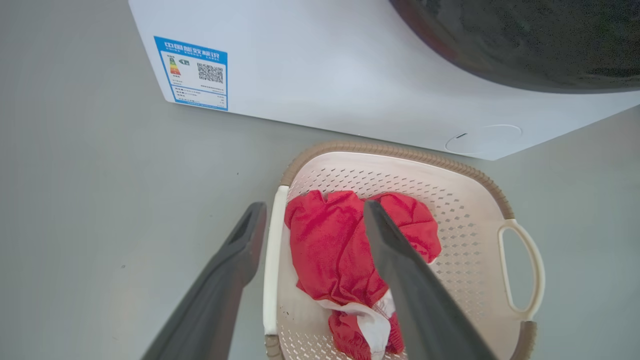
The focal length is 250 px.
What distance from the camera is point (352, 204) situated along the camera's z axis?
31.8 cm

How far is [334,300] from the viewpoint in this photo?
29.2 centimetres
